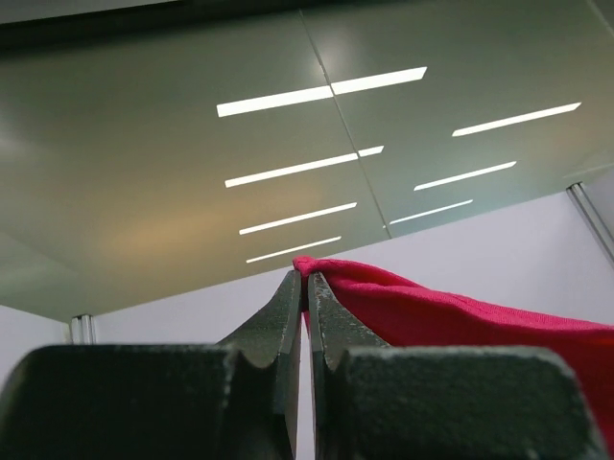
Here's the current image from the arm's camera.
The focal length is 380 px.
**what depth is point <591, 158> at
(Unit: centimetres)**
About 79.2 centimetres.

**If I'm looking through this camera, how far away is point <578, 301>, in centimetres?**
About 82.3 centimetres.

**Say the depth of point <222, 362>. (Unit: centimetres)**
About 3.3 centimetres.

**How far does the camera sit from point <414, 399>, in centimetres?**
About 3.0 centimetres.

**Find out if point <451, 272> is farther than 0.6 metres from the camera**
Yes.

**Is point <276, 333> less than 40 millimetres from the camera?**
No.

